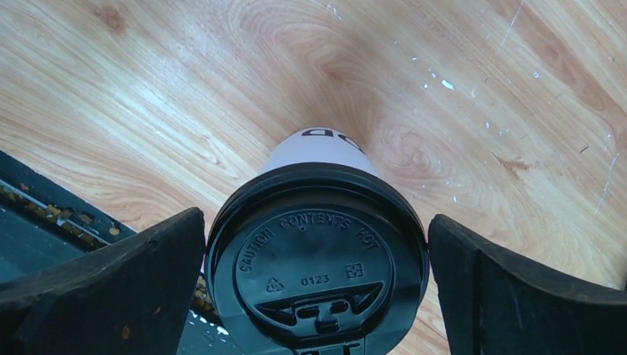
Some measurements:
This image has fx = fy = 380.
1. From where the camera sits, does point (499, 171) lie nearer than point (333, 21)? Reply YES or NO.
NO.
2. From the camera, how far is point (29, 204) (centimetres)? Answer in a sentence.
The camera's distance to point (29, 204) comes out to 28.3 centimetres.
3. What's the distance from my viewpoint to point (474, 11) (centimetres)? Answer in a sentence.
The distance from the camera to point (474, 11) is 21.2 centimetres.
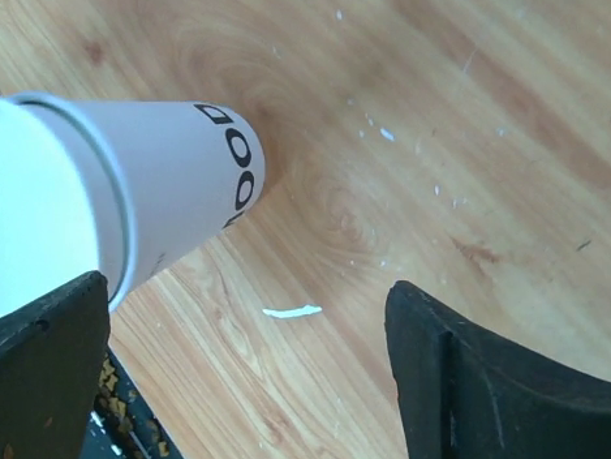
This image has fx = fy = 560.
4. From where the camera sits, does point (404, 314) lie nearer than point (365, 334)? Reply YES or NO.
YES.
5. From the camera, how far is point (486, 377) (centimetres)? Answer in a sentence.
The camera's distance to point (486, 377) comes out to 8.3 centimetres.
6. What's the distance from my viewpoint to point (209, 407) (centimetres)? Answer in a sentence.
The distance from the camera to point (209, 407) is 32.2 centimetres.
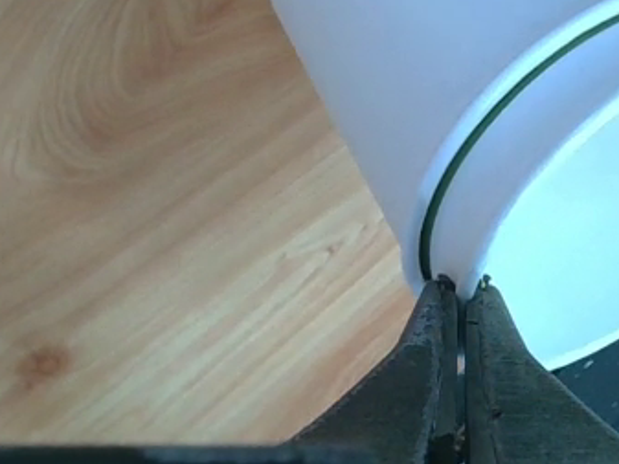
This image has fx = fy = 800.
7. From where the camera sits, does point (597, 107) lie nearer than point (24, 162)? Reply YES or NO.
YES.
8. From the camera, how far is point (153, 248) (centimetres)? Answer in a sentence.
The camera's distance to point (153, 248) comes out to 27.9 centimetres.
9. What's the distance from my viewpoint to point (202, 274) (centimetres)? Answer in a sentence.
The distance from the camera to point (202, 274) is 28.6 centimetres.
